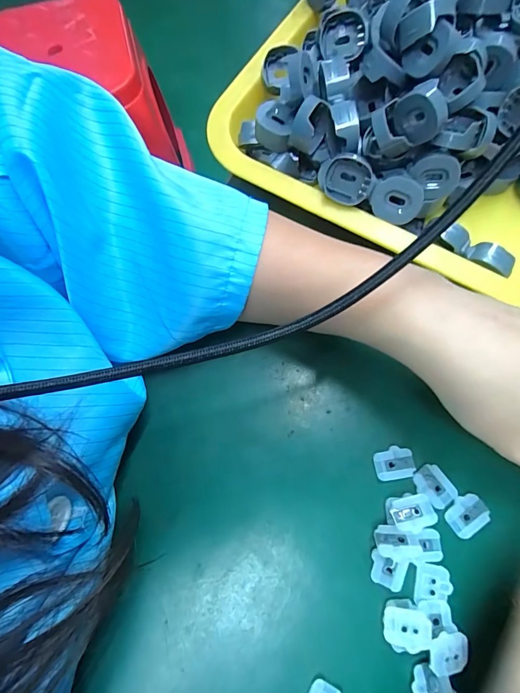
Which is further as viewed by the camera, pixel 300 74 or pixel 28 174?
pixel 300 74

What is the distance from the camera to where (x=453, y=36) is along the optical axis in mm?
187

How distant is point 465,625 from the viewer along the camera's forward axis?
18.2 centimetres

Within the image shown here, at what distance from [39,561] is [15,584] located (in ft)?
0.034

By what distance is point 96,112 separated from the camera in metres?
0.187

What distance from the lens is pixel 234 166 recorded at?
0.760 feet

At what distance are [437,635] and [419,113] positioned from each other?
0.262m

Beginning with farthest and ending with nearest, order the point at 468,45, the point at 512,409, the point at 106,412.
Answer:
the point at 468,45, the point at 106,412, the point at 512,409

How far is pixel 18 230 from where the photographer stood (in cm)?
16.3

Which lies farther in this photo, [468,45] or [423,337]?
[468,45]

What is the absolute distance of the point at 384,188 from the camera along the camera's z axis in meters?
0.208

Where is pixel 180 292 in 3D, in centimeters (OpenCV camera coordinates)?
(-4.0, -2.7, 18.5)

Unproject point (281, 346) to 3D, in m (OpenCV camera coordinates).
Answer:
(0.014, 0.000, 0.231)

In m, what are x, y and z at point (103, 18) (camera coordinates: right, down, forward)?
(-0.348, -0.731, 0.813)

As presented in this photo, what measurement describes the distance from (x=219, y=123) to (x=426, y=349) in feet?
0.656

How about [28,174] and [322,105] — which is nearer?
[28,174]

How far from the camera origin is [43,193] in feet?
0.516

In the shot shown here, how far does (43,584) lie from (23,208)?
0.165 m

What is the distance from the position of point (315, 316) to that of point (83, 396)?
108 mm

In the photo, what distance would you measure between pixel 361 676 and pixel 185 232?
9.21 inches

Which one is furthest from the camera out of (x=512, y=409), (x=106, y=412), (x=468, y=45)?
(x=468, y=45)

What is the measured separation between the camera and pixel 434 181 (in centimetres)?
21.5

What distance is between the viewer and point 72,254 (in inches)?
6.79
